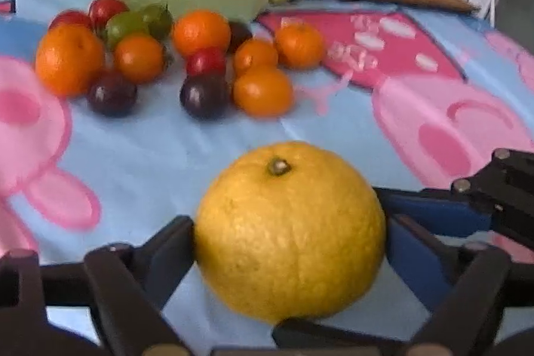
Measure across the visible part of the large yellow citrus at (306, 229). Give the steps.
True span: about 6.3 cm
Edge pixels: (194, 246), (386, 217)
Span in the image = sqrt((386 - 194)^2 + (246 - 217)^2) = 194 px
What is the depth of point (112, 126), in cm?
22.3
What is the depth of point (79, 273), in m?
0.09
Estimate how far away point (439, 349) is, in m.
0.06
